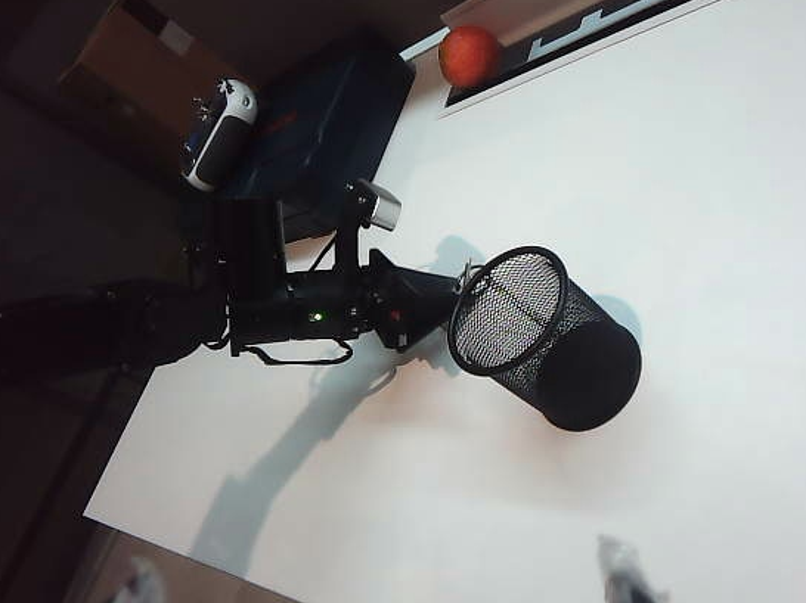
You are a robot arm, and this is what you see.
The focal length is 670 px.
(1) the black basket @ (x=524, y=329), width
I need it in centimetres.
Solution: 7.7 cm
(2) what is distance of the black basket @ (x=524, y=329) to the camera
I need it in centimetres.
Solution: 45.7 cm
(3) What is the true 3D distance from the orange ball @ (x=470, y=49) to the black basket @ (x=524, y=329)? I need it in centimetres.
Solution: 43.9 cm
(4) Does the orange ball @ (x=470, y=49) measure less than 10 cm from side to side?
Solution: Yes
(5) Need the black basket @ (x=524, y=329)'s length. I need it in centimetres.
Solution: 12.7 cm
